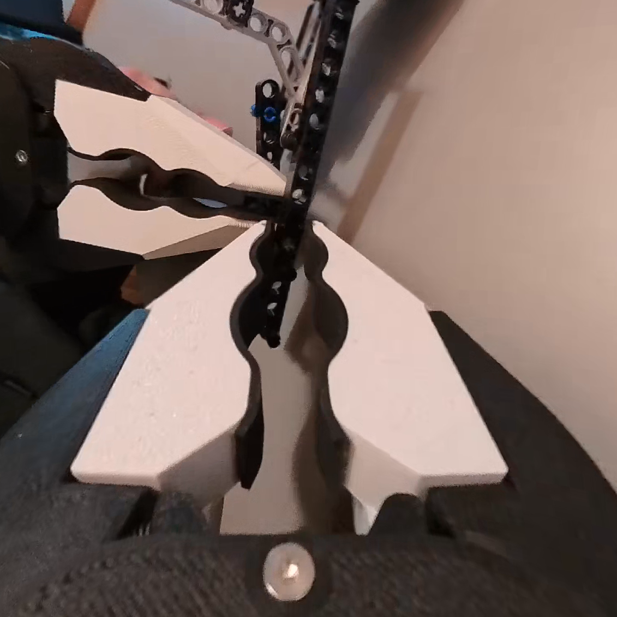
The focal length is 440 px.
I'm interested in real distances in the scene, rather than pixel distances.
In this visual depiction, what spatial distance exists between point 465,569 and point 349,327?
0.151 feet

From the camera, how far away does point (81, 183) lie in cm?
16.7

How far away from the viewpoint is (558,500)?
65 millimetres

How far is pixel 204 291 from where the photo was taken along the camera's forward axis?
9.8cm

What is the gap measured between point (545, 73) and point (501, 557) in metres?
0.123

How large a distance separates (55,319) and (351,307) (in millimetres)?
253

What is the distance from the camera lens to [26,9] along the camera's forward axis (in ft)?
3.103

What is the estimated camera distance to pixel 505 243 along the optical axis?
12.0cm

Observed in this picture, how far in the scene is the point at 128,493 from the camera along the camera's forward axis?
6.3 cm

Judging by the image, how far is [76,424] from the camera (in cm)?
7.1

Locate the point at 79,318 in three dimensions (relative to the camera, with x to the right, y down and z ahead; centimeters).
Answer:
(-15.5, 0.5, 29.2)

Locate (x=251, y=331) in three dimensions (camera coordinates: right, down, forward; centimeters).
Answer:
(-1.4, 0.5, 10.7)

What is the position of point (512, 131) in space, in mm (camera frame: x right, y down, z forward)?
(58, -51, 124)

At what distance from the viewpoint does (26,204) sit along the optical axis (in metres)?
0.173

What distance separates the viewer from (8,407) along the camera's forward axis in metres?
0.227
